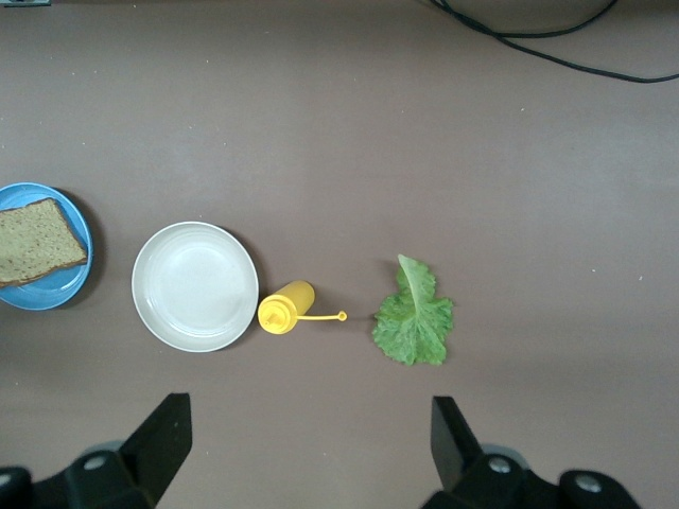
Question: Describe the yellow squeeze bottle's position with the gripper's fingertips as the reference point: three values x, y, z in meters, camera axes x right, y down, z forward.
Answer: (-0.061, 0.005, 0.310)

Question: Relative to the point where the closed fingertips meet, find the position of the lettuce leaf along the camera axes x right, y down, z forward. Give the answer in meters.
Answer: (0.111, 0.049, 0.433)

